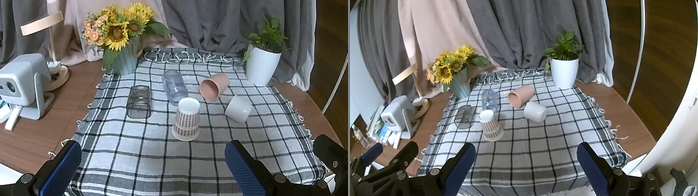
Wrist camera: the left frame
Operator: Report the depth value at the white cup at (237, 108).
Robot: 435 mm.
Operator: Could you figure out which of the sunflower vase at (124, 61) and the pink cup at (215, 86) is farther away?
Robot: The sunflower vase.
Operator: Actual length of the checked paper cup at (186, 119), please.
Robot: 110 mm.
Operator: Is it the plaid cloth at (155, 154) or the white potted plant at (263, 66) that's closer to the camera?
Robot: The plaid cloth.
